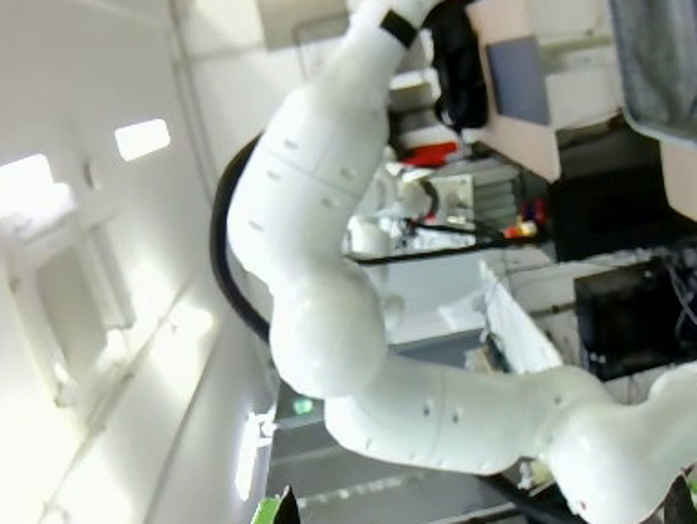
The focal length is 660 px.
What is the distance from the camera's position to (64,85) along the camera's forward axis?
3.262 m

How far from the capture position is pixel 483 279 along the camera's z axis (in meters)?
2.564

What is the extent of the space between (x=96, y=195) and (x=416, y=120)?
308.5cm

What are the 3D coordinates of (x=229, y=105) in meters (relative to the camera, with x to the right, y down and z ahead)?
(-1.082, -1.413, 5.900)

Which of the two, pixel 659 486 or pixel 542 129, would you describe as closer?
pixel 659 486

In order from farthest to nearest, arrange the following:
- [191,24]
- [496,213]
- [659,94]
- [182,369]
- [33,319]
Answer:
1. [191,24]
2. [182,369]
3. [33,319]
4. [496,213]
5. [659,94]

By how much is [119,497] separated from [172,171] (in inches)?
110.08

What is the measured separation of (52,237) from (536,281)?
6.884 feet

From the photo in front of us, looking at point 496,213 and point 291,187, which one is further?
point 496,213

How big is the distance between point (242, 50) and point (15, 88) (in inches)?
130.50

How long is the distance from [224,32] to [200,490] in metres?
4.007

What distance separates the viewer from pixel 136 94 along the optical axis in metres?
4.422

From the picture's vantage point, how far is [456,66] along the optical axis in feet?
7.072

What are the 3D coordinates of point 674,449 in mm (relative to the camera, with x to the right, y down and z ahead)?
(337, 191, 621)

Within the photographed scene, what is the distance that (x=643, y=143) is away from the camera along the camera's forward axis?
191.8 cm

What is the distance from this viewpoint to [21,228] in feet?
8.135

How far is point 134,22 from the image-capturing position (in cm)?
468.1

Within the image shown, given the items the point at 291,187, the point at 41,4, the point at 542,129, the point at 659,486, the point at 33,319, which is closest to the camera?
the point at 291,187

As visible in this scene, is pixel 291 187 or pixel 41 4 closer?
pixel 291 187

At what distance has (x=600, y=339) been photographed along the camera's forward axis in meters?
2.520

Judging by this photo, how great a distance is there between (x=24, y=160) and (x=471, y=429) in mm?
2611

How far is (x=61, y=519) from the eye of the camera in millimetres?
2080

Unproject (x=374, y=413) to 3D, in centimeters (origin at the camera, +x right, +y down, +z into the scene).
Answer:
(2.1, 13.3, 58.3)
